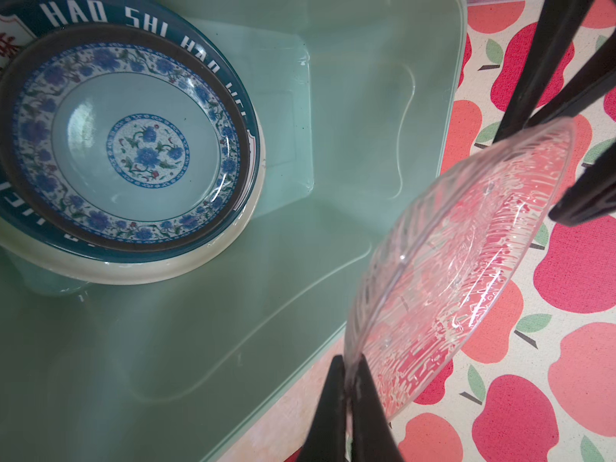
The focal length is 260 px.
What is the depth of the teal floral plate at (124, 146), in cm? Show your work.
True size ≈ 14.8 cm
Edge pixels: (62, 229), (183, 49)
Apparent size = sqrt((183 - 62)^2 + (229 - 49)^2) = 217 px
Depth = focal length * true size / apparent size = 260 * 14.8 / 217 = 17.7 cm
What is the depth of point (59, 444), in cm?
14.2
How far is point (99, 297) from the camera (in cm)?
24.0
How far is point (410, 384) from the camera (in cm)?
16.8
